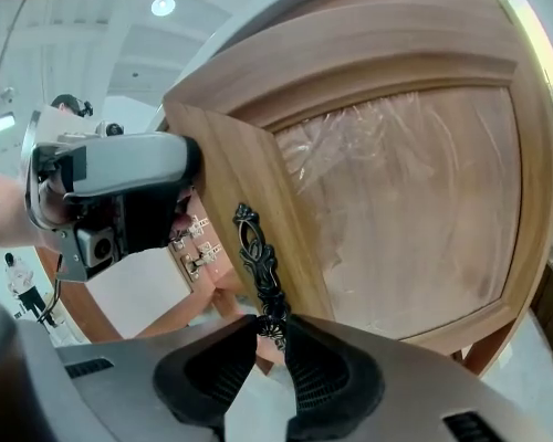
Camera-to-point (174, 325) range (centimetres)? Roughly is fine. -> 28cm.
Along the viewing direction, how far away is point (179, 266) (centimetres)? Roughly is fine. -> 32cm.
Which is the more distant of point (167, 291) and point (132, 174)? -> Point (167, 291).
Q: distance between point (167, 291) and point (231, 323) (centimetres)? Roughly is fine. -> 31cm.
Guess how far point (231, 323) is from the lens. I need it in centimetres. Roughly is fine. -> 8cm.
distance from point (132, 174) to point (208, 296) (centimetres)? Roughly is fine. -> 38cm.
